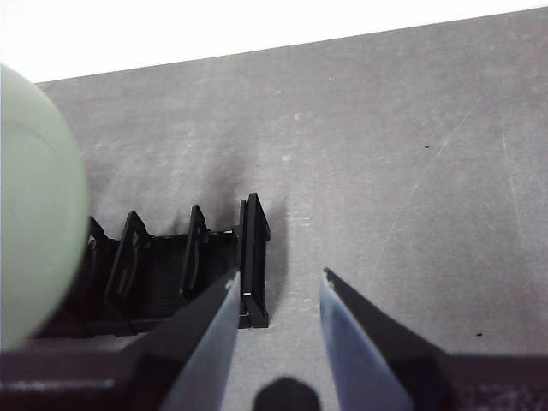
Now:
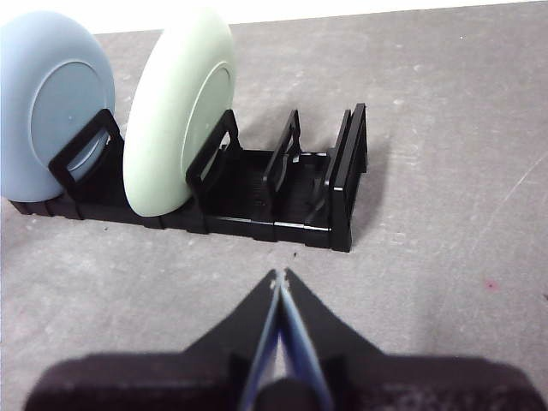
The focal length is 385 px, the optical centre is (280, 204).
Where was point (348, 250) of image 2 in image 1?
[266, 325]
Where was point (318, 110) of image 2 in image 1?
[217, 175]
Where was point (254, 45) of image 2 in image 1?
[139, 100]
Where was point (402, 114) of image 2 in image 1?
[291, 171]
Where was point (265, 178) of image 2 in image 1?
[180, 292]
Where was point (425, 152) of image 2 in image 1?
[315, 211]
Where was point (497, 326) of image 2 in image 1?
hidden
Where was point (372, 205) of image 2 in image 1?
[280, 273]
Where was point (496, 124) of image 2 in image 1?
[367, 173]
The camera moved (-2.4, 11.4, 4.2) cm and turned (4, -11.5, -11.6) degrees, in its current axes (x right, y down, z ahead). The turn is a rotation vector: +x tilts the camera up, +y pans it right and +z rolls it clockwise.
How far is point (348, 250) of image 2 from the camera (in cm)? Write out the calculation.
Match in image 1: (266, 325)
Lens distortion: small
Corrected for the turn = (266, 325) rotated by (-4, 11.5, 11.6) degrees = (316, 358)
Disparity in y = 358 - 250 = 108 px
Pixels from centre = 358 - 204 = 154 px
Depth = (focal length · move down - pixels from centre · move ahead) / disparity = (385 · 11.4 - 154 · 4.2) / 108 = (4389 - 646.8) / 108 = 3742.2 / 108 = 34.6 cm
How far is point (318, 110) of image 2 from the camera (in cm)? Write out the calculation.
Match in image 1: (217, 175)
Lens distortion: small
Corrected for the turn = (217, 175) rotated by (-4, 11.5, 11.6) degrees = (299, 198)
Disparity in y = 198 - 110 = 88 px
Pixels from centre = 198 - 204 = -6 px
Depth = (focal length · move down - pixels from centre · move ahead) / disparity = (385 · 11.4 - (-6) · 4.2) / 88 = (4389 - (-25.2)) / 88 = 4414.2 / 88 = 50.2 cm
